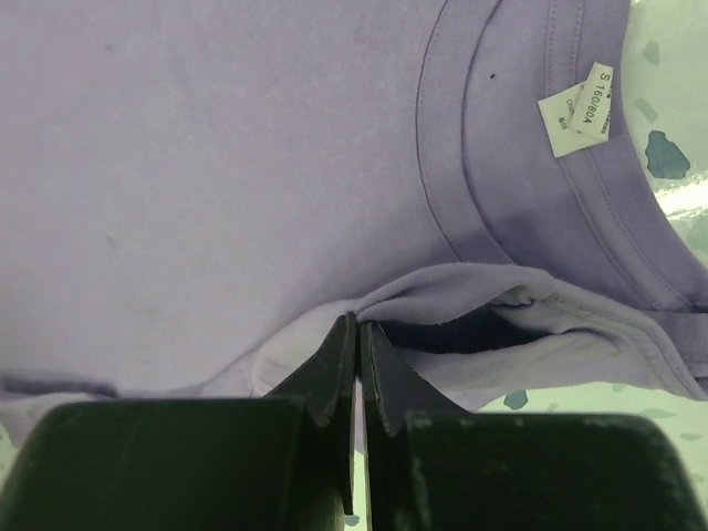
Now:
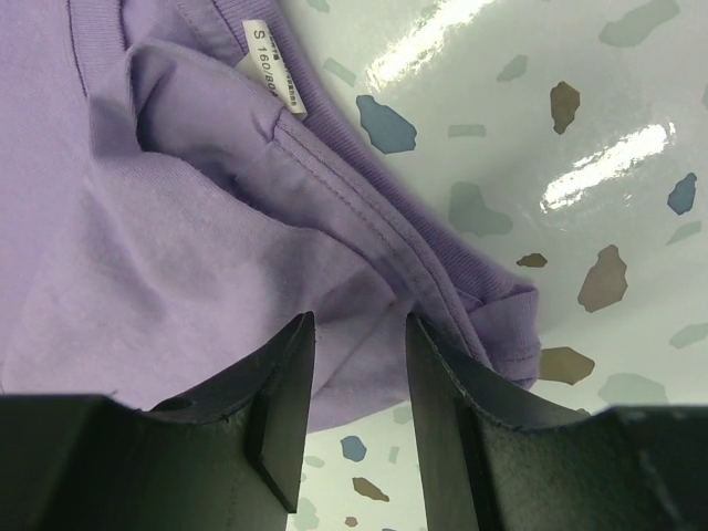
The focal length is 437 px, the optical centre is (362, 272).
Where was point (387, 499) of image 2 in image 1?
hidden
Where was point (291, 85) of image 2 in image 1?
[609, 113]
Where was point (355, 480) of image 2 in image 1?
hidden
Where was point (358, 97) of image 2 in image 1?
[652, 132]
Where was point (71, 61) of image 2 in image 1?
[415, 50]
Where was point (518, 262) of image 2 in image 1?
out of view
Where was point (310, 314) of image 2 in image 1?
moved
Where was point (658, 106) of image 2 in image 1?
out of view
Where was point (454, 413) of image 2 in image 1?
on the gripper
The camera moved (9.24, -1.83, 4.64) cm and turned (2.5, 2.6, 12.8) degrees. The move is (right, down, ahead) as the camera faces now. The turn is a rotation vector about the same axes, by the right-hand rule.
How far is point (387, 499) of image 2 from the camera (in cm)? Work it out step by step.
Same point in image 1: hidden, so can't triangulate
Depth by eye ≈ 20.2 cm
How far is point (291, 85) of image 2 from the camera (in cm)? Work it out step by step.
Same point in image 1: (609, 113)
Lens distortion: small
Corrected for the turn = (609, 113) rotated by (-2.5, -2.6, -12.8) degrees = (542, 91)
Disparity in x = 542 - 291 = 251 px
Pixels from centre = 542 - 362 = 180 px
Depth = (focal length · move right - pixels from centre · move ahead) / disparity = (437 · 9.24 - 180 · 4.64) / 251 = (4037.88 - 835.2) / 251 = 3202.68 / 251 = 12.8 cm
